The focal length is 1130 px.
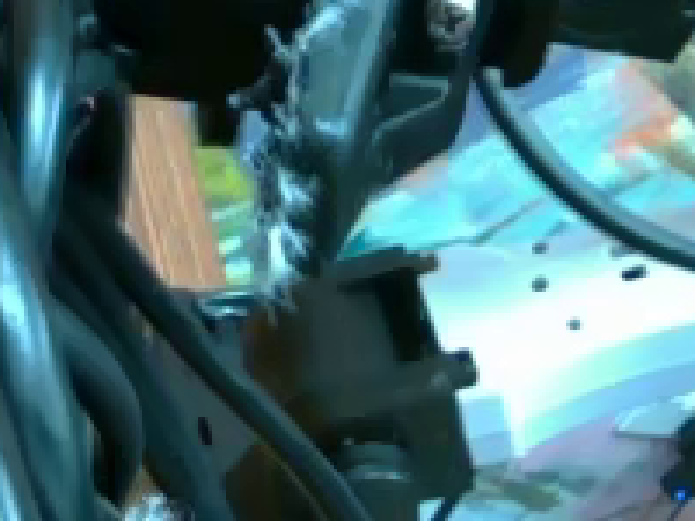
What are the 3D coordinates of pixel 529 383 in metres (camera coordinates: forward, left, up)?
(0.391, -0.057, -0.040)

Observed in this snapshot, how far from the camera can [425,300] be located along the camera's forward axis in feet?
1.317

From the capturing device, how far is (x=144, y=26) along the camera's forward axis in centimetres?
16.4

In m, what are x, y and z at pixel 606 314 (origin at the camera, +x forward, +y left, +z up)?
(0.394, -0.081, -0.017)

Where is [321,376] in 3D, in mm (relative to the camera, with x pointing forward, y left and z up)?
(385, 10, -38)

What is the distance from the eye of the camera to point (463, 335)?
1.290 feet

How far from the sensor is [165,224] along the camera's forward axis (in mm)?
638

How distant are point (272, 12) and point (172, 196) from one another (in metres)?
0.504

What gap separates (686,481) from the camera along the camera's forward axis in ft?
5.535

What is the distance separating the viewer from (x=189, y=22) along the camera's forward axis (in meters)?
0.164

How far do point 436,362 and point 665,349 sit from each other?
0.075m

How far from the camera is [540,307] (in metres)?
0.395

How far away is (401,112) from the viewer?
0.471ft

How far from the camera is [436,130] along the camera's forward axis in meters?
0.150
